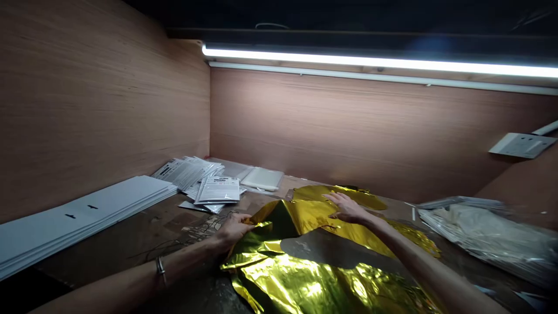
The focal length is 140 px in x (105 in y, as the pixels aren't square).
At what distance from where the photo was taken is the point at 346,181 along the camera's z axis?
0.661 meters

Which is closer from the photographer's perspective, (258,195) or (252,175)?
(258,195)

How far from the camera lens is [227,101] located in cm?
62.0

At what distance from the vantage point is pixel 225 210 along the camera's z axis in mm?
412

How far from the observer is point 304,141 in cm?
61.7

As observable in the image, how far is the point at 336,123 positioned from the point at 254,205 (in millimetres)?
512

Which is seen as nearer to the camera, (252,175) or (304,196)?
(304,196)

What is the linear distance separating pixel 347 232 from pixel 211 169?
543 millimetres

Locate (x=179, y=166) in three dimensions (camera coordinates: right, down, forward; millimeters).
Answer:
(-354, 50, 515)

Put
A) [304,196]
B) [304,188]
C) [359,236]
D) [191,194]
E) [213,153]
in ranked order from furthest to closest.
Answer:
[213,153], [304,188], [304,196], [191,194], [359,236]

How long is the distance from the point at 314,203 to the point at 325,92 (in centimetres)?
54.1

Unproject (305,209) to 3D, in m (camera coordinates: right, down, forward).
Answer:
(0.107, 0.230, 0.446)

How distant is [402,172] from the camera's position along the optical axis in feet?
1.880

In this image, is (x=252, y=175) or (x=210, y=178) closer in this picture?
(x=210, y=178)

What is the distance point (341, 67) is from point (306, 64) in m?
0.113

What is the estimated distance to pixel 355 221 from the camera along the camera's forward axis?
0.972 feet

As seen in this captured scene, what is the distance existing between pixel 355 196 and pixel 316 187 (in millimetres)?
170

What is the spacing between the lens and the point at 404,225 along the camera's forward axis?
464mm

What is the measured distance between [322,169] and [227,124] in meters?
0.552

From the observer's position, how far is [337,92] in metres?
0.496

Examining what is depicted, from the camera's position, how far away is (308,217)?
0.418 meters

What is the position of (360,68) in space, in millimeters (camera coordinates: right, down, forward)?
(282, -374, 437)

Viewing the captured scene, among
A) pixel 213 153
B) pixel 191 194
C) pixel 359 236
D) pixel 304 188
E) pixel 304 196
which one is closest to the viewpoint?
pixel 359 236
